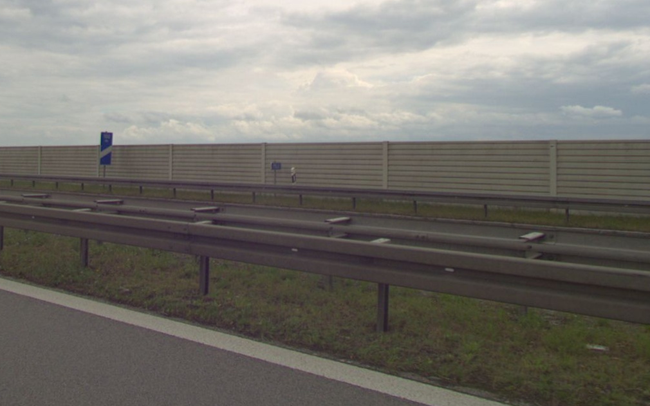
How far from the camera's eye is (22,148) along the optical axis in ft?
108

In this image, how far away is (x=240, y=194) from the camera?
2457cm

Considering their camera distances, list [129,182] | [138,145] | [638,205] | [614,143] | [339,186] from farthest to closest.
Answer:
1. [138,145]
2. [129,182]
3. [339,186]
4. [614,143]
5. [638,205]

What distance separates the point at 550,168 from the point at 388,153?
15.8 feet

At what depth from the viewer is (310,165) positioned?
23.1m

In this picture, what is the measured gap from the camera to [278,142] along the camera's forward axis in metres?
23.7

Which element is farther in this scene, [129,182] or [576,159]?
[129,182]

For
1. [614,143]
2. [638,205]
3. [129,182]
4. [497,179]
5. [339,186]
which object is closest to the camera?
[638,205]

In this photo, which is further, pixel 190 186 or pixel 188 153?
pixel 188 153

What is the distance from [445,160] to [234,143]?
8.36 m

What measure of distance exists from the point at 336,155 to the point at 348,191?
2.54 m

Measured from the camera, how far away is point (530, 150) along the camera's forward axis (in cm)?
1932

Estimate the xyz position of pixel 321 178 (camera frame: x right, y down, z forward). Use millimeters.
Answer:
(-164, -849, 22992)

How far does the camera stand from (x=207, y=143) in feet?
84.2

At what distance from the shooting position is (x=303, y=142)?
23.2m

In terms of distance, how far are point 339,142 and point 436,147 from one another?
341 cm

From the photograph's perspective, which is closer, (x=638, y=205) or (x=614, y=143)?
(x=638, y=205)

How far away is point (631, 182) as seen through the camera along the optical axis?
59.7 ft

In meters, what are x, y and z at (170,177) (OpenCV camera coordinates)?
(-6.56, -1.03, 26.86)

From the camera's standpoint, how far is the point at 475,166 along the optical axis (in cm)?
2016

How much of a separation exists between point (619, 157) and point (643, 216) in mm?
1631

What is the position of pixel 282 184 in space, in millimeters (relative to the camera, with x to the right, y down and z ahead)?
(-1603, -679, 23812)

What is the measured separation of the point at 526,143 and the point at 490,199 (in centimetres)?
235
